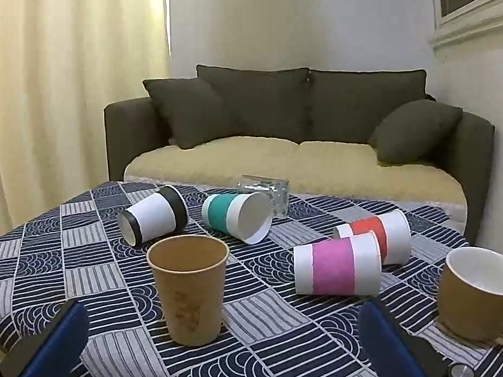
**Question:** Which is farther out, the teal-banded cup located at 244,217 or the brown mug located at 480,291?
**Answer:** The teal-banded cup.

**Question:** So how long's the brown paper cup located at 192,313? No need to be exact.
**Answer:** 4 in.

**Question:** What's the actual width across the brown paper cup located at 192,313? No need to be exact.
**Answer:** 2 in.

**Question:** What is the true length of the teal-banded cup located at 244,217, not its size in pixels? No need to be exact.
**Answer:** 4 in.

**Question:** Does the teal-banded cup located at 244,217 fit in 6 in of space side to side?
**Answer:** Yes.

